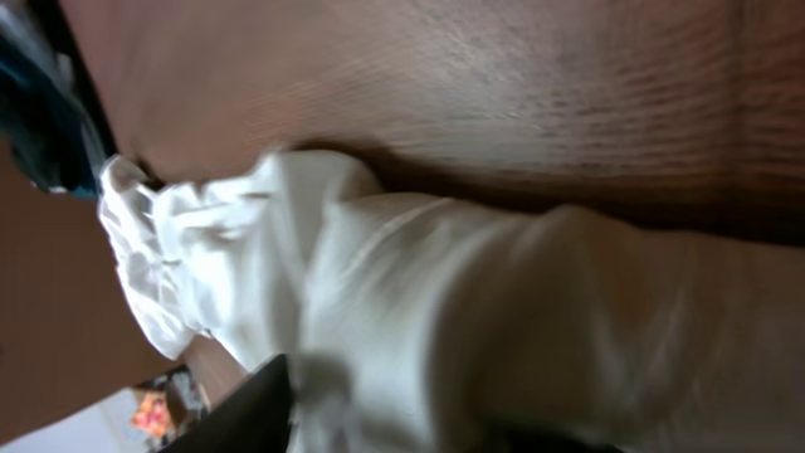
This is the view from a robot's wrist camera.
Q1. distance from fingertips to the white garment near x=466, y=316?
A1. approximately 3.1 centimetres

